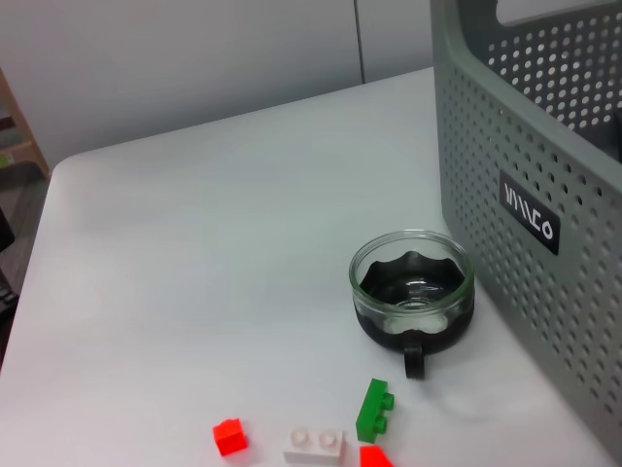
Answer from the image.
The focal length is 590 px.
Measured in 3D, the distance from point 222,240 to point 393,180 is 0.158 m.
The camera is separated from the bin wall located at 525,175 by 0.286 m.
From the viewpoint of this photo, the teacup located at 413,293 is 0.394 m away.
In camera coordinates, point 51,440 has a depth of 0.359 m.
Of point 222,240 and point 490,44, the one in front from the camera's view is point 490,44.
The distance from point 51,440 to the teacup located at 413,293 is 0.243 m.
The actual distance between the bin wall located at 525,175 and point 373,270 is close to 0.128 m.
